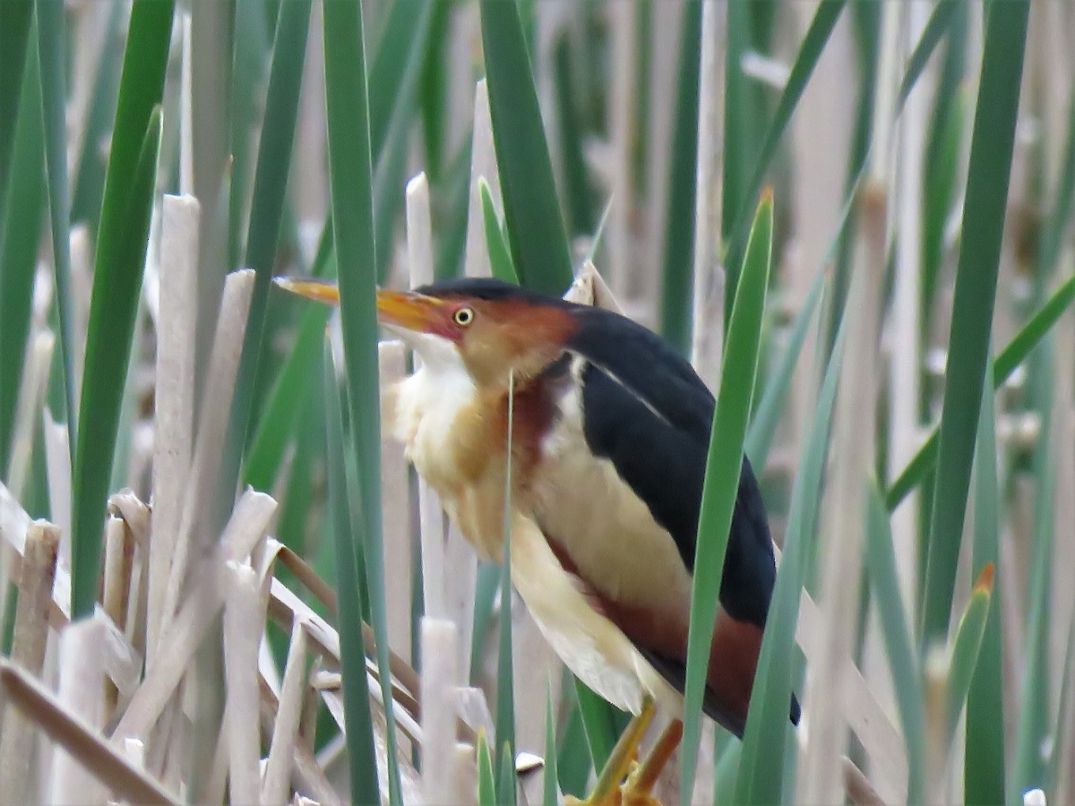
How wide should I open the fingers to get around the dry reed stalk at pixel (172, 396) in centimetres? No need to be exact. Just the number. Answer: 1
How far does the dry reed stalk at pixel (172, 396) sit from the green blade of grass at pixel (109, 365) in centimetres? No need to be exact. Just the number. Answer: 5
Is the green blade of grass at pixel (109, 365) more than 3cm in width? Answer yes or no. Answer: no
